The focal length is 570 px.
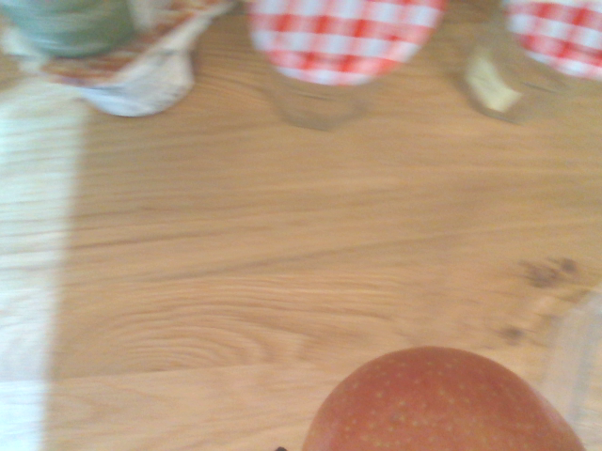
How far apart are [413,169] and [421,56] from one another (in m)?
0.072

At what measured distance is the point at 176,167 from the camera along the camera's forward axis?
341mm

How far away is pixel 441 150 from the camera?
13.59 inches

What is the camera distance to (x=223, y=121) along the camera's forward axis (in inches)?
13.61

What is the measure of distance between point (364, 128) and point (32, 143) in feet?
0.652

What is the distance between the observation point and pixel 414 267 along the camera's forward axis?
1.095ft

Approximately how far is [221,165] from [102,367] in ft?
0.439

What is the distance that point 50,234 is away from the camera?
1.098 feet

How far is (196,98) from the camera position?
0.347m

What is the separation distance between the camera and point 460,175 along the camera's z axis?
0.343m

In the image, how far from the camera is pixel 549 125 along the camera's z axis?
34.9cm

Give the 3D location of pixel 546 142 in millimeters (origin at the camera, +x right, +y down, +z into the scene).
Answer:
(147, -47, 346)

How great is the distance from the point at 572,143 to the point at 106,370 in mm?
303

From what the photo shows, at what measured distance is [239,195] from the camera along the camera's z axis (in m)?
0.339

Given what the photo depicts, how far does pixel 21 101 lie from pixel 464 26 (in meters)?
0.274

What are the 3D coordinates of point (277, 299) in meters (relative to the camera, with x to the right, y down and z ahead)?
(-0.014, 0.046, 0.330)

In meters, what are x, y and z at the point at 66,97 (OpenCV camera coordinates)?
(-0.142, -0.074, 0.347)

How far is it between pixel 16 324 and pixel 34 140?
108mm
